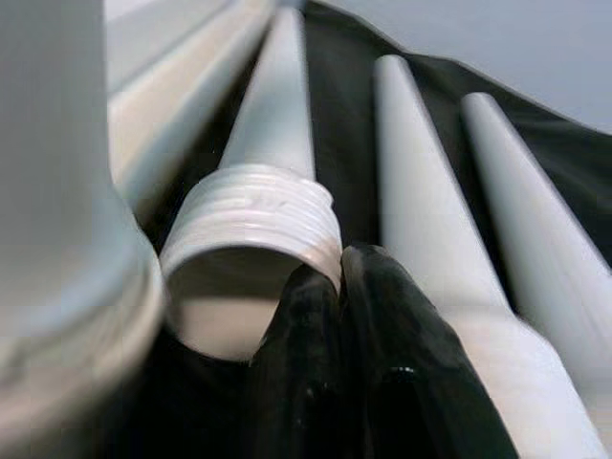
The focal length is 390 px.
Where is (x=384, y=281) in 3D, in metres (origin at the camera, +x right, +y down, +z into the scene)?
(0.015, 0.010, 0.072)

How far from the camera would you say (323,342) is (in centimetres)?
6.2

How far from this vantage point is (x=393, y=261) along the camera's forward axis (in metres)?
0.079

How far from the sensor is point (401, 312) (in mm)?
66

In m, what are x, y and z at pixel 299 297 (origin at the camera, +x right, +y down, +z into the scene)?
(-0.001, 0.013, 0.072)

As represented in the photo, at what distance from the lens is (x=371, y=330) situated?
0.211 ft

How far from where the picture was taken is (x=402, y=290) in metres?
0.070

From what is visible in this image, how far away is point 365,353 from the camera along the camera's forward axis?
63 millimetres

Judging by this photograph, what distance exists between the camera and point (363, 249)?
0.082 m

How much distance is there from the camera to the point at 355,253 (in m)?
0.082

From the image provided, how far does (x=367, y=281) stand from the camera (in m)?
0.073

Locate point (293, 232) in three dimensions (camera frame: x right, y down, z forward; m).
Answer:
(-0.003, 0.002, 0.089)
